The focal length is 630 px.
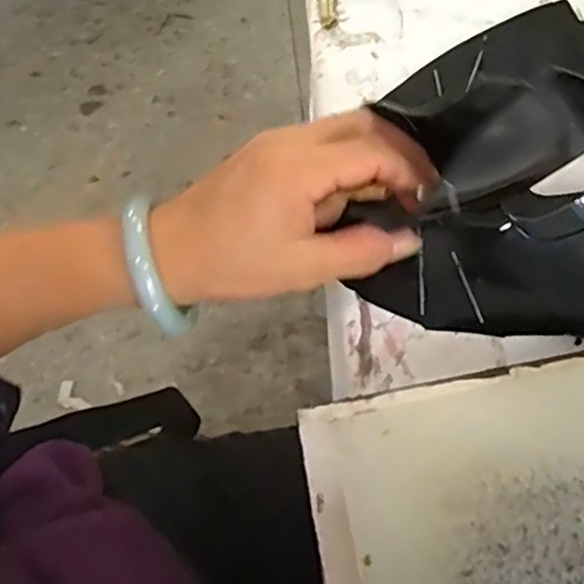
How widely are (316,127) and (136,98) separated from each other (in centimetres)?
102.0

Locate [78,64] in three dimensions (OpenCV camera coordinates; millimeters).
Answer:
(-432, -468, 1244)

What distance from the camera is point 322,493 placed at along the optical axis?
1.108ft

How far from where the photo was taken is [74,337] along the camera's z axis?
3.735 ft

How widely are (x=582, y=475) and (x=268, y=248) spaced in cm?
17.9

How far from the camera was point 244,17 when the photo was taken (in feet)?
3.91

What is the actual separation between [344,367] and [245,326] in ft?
2.38

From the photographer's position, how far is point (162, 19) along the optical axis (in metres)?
1.24

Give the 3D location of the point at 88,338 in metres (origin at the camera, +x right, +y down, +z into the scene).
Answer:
(-0.345, 0.065, 1.134)

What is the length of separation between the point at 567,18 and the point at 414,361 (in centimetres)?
25.1

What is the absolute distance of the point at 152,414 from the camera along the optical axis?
56.0 centimetres

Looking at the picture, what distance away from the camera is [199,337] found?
110.6cm

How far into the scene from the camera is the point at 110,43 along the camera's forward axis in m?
1.24

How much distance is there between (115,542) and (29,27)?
1.24m

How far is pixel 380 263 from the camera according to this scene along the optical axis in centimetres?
29.4

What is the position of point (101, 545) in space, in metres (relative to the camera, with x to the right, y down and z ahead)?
(-0.113, 0.145, 0.422)

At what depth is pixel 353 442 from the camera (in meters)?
0.32
